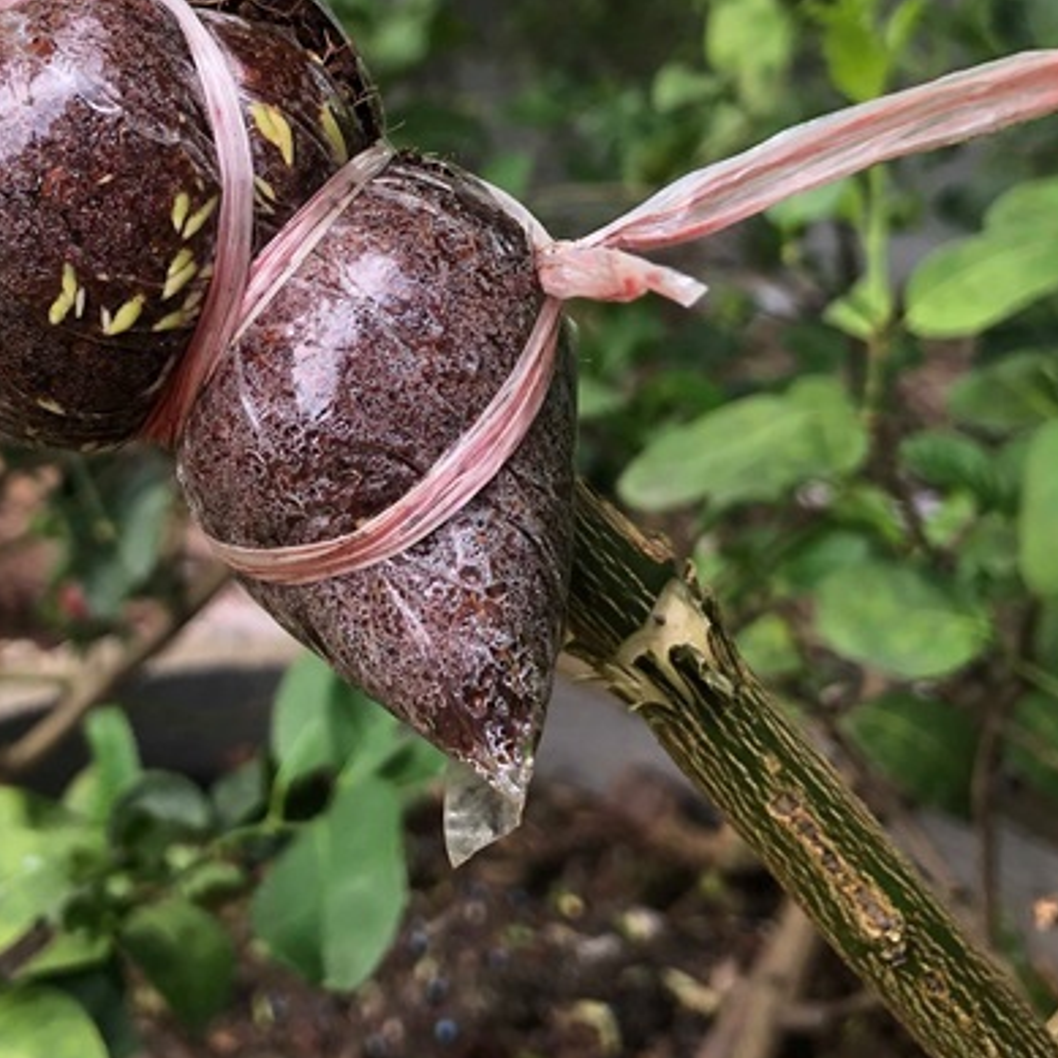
how far the pink plastic strip @ [221, 145] from the plastic wrap on soil ball @ [376, 439]
Approximately 46 millimetres
Set the gripper width for the plastic wrap on soil ball @ [376, 439]: how wide is it?
Approximately 53 millimetres
What would a ruler say the plastic wrap on soil ball @ [376, 439] is, lengthwise?
Approximately 86 millimetres
